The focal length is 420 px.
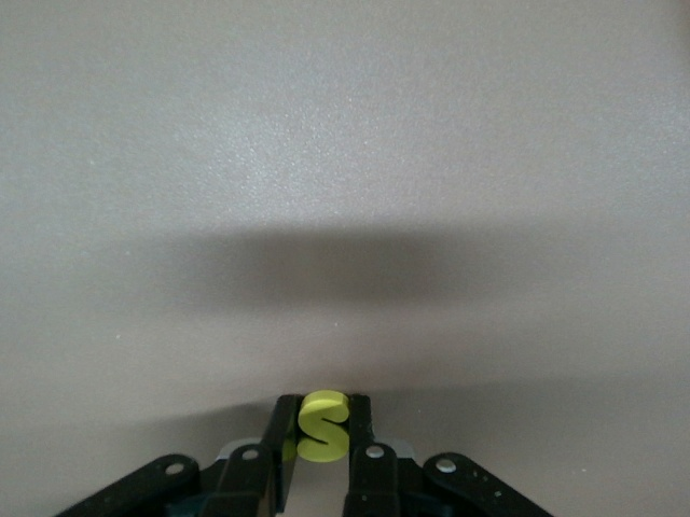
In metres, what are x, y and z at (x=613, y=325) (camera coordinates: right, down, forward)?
(0.101, 0.024, 0.158)

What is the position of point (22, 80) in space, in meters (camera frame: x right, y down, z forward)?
(-0.109, -0.061, 0.139)

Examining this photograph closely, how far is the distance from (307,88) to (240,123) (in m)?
0.026

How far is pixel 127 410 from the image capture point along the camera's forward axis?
15.8cm

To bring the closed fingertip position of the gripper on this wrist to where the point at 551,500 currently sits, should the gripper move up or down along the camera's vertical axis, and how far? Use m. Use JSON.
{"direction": "down", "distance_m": 0.034}

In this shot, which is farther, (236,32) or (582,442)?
(582,442)

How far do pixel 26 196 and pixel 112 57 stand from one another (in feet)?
0.188

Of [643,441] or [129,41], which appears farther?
[643,441]

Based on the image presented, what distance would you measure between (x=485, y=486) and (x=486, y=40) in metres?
0.137

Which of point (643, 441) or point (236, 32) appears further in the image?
point (643, 441)

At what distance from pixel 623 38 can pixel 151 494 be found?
19.9 cm

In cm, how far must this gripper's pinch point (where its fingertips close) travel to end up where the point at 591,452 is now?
10.8

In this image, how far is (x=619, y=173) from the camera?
0.150 meters

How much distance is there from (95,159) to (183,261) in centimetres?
4.5

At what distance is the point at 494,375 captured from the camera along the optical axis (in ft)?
0.526

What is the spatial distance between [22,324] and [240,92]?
0.385ft

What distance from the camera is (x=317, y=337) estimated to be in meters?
0.157

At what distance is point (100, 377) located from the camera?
0.156 meters

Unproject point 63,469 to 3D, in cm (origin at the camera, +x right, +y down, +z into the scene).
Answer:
(-11.0, 7.9, 15.9)

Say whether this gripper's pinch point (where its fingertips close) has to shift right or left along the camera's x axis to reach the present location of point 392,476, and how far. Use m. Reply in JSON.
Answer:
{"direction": "right", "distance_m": 0.022}

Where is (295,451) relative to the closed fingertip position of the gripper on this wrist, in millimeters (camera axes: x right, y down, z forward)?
(-9, 7, -12)

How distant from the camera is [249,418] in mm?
160

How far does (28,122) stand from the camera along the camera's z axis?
0.141m

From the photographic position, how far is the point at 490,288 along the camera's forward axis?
0.513 feet

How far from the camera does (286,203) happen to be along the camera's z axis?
14.8cm
